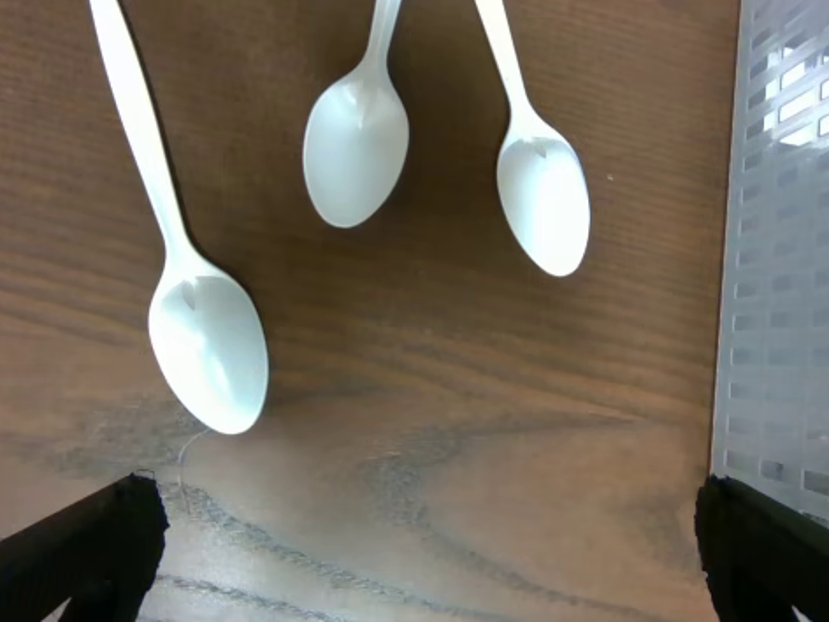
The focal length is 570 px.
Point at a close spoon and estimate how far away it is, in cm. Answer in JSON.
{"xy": [355, 139], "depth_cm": 20.7}
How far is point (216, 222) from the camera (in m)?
0.21
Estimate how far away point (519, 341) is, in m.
0.23
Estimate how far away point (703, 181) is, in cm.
24.7
